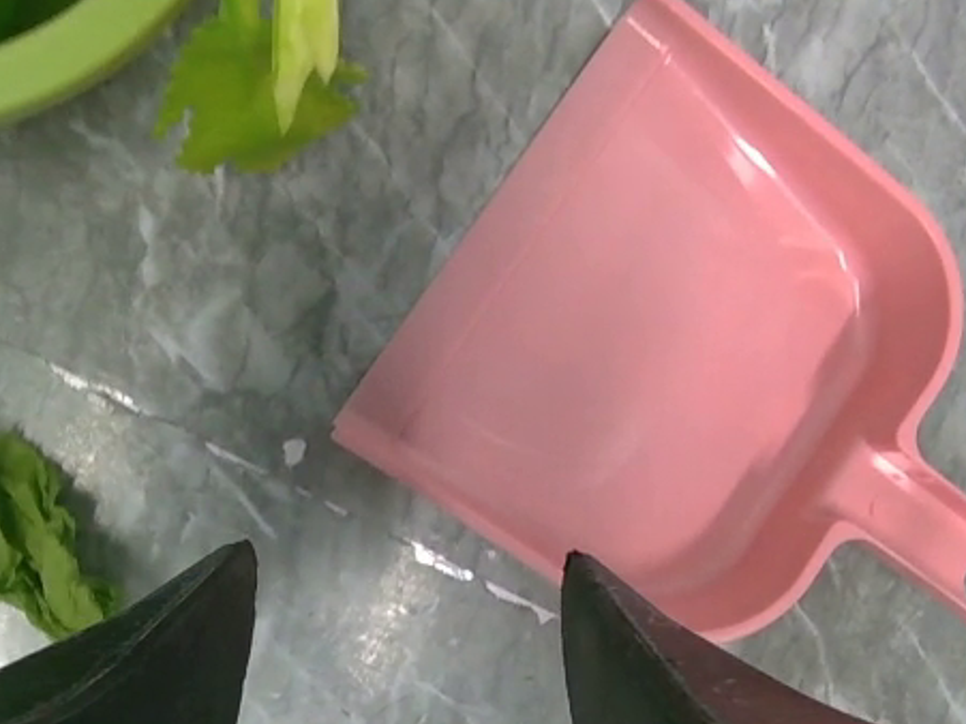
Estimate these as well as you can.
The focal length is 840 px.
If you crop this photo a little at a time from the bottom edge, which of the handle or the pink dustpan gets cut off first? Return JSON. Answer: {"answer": "the handle"}
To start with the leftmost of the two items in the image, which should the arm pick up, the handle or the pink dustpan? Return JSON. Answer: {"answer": "the pink dustpan"}
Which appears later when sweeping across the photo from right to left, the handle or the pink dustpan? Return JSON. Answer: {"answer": "the pink dustpan"}
